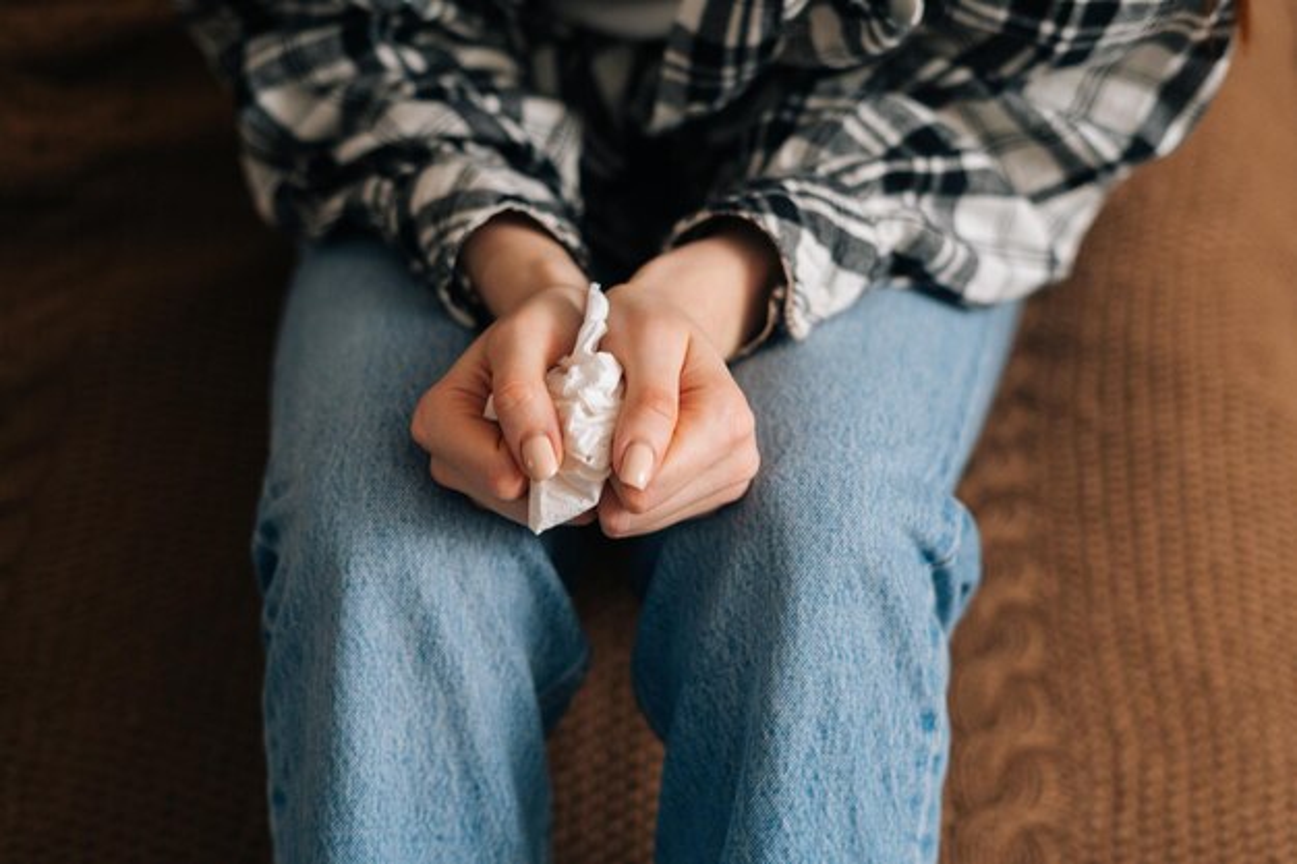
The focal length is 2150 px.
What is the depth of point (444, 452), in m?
0.755
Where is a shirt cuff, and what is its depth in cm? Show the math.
Location: (465, 218)
Edges: (409, 249), (572, 206)
Size in the image = sqrt((572 - 409)^2 + (249 - 206)^2) = 169 px
Actual size: about 6.6 cm
Depth = focal length * actual size / size in the image = 2150 * 6.6 / 169 = 84.0 cm
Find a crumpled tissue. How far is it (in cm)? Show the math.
Location: (579, 421)
Edges: (560, 523), (597, 284)
Size in the image = sqrt((597 - 560)^2 + (523 - 284)^2) = 242 px
Actual size: about 8.3 cm
Depth = focal length * actual size / size in the image = 2150 * 8.3 / 242 = 73.7 cm
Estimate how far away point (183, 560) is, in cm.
93.7
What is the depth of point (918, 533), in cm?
77.8
